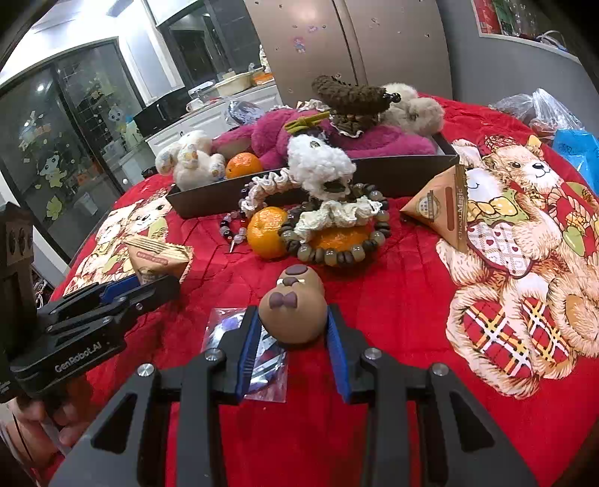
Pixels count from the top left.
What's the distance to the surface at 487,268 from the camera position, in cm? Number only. 11.2
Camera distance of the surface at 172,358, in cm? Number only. 14.0
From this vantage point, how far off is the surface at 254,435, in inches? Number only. 3.7
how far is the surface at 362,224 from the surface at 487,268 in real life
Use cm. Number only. 9.5
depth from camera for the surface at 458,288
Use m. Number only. 0.114
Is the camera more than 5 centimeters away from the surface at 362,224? Yes.
